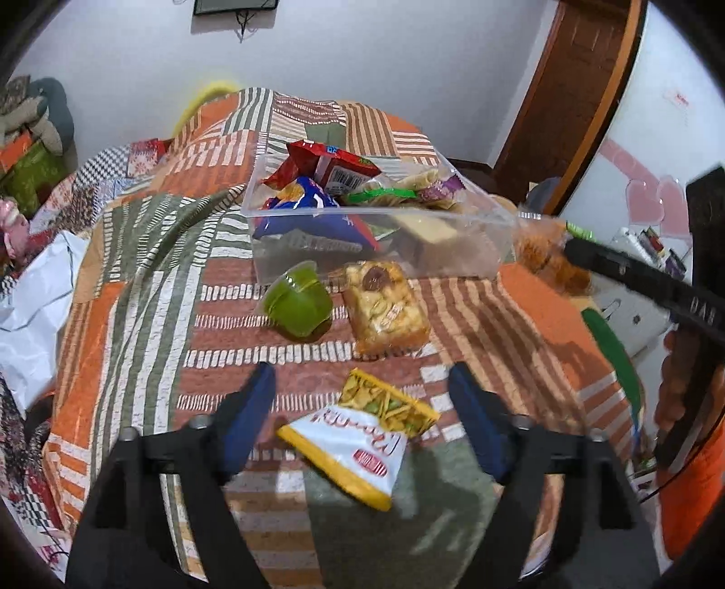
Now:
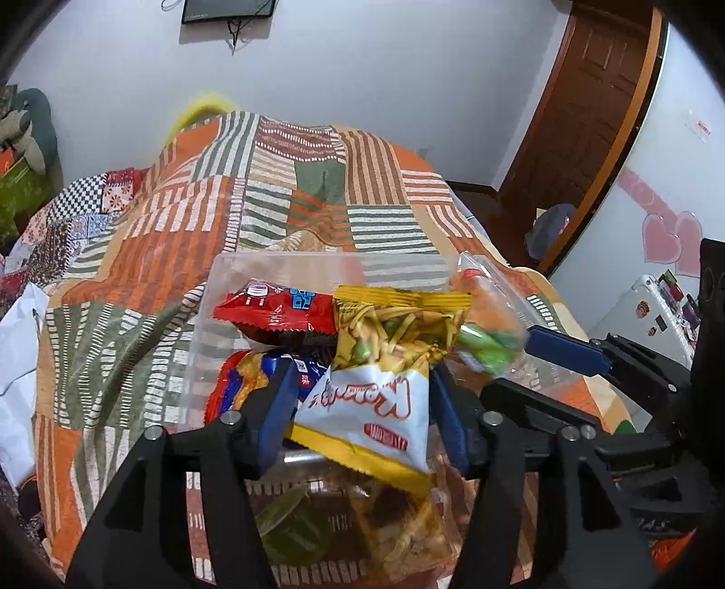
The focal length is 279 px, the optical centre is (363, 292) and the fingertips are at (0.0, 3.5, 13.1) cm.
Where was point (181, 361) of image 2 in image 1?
[227, 223]
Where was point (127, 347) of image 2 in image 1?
[185, 213]
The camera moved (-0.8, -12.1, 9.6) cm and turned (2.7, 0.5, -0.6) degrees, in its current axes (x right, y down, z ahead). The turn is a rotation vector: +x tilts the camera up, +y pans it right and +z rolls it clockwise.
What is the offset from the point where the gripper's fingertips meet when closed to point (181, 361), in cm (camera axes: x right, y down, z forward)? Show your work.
Same point in image 1: (227, 223)
Lens distortion: too large to triangulate
Estimated depth ≈ 18.5 cm
Right of the camera ≈ -14.7 cm
Down from the camera ≈ 5.6 cm
From the fingertips = (right, down, depth) − fingertips = (-14.7, 5.6, 18.5) − (0.0, 3.5, 13.1) = (-14.7, 2.1, 5.4) cm
Would the fingertips close on that exact spot? no
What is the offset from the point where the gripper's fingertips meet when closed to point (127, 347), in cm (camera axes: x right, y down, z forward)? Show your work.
Same point in image 1: (185, 213)
Lens distortion: too large to triangulate
Estimated depth ≈ 15.8 cm
Right of the camera ≈ -18.7 cm
Down from the camera ≈ 4.4 cm
From the fingertips = (right, down, depth) − fingertips = (-18.7, 4.4, 15.8) − (0.0, 3.5, 13.1) = (-18.7, 0.9, 2.7) cm
Would the fingertips close on that exact spot? no
